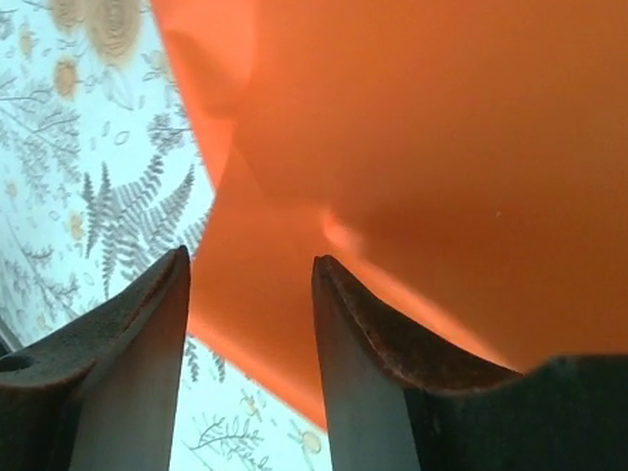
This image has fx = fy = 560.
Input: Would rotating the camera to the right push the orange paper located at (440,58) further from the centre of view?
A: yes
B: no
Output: B
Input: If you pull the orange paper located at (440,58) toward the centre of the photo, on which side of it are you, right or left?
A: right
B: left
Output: B
